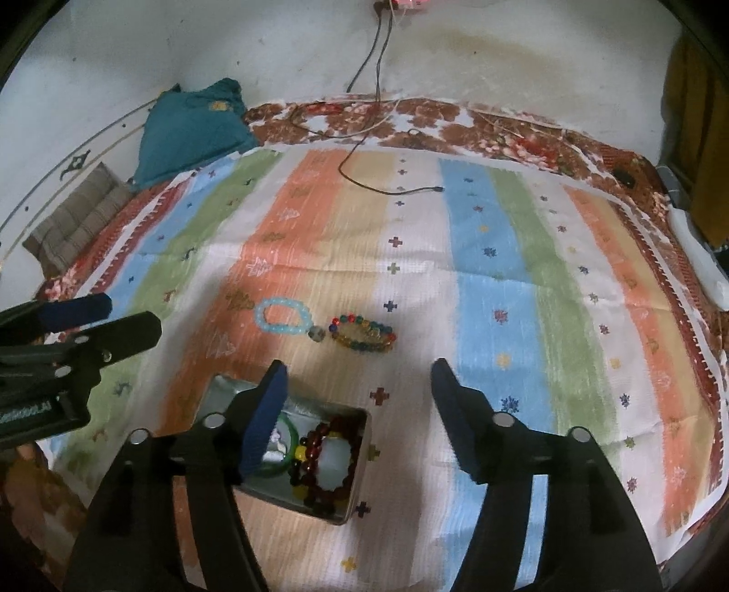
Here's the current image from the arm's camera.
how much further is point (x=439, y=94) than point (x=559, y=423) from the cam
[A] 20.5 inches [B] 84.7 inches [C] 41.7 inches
A

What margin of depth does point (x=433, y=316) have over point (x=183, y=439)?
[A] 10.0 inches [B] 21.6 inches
A

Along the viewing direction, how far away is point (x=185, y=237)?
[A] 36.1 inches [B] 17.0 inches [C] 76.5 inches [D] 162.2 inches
B

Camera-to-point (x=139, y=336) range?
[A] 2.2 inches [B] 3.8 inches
B

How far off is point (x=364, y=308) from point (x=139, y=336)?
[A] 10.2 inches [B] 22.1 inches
A

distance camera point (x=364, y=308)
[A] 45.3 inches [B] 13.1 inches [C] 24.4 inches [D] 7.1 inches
B

